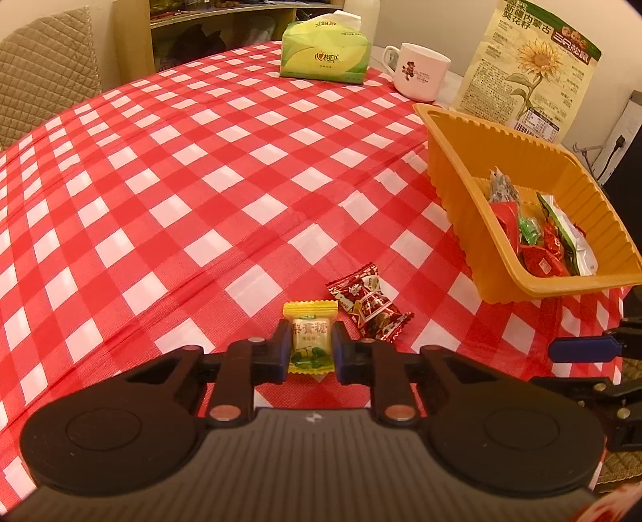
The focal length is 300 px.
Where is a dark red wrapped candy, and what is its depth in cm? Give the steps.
Location: (367, 307)
Edge pixels: (348, 275), (396, 337)
Size in the image = √((396 - 348)² + (337 - 275)²) = 78 px
True size ≈ 4.9 cm
Depth = focal length · true size / size in the image = 300 · 4.9 / 78 = 18.8 cm
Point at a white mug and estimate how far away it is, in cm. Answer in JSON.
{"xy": [419, 72], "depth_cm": 38.5}
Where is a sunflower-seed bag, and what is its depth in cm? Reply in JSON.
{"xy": [530, 68], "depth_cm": 31.1}
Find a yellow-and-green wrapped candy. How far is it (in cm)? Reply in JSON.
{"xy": [310, 335], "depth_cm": 14.5}
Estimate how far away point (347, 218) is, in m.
0.236
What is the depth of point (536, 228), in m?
0.233
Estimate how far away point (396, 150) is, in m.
0.307
